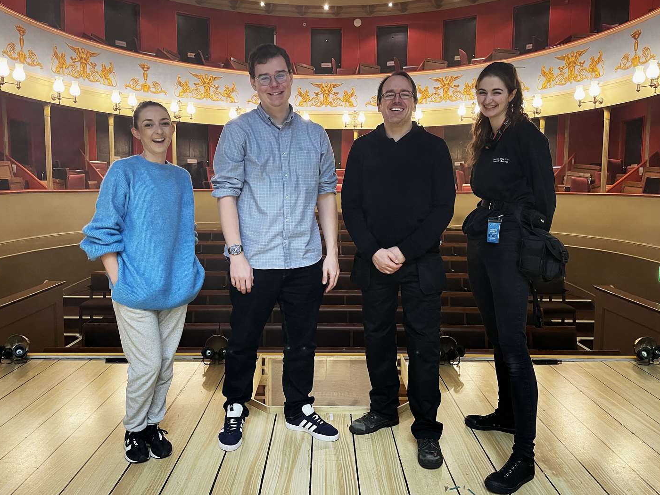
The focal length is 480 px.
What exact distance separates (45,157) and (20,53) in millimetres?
2432

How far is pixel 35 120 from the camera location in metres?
7.92

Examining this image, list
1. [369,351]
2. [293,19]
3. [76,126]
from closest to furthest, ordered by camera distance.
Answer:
1. [369,351]
2. [76,126]
3. [293,19]

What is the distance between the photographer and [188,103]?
842 cm

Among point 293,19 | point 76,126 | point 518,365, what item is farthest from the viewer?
point 293,19

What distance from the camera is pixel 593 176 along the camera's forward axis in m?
7.52

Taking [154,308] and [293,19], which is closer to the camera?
[154,308]

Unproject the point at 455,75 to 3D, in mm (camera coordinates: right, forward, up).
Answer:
(2251, 8746, 3094)

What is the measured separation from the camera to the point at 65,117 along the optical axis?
8.27 metres

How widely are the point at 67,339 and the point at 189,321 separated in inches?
67.7

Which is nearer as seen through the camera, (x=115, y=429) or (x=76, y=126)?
(x=115, y=429)

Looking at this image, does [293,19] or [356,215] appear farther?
[293,19]

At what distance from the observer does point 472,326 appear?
4027mm

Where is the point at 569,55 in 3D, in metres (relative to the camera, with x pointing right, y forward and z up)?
(3.57, 7.28, 2.86)

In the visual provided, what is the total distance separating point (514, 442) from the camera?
1.69 m

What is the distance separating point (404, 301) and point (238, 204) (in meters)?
0.69

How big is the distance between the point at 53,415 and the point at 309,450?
1.07 metres

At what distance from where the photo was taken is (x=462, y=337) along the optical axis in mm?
3903

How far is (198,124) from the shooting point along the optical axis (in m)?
9.24

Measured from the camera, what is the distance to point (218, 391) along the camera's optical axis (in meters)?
2.20

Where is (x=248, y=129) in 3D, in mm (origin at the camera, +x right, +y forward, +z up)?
(-287, 1702, 415)

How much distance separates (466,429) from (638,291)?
5.10 m

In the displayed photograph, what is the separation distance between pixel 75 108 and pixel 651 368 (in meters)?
7.23
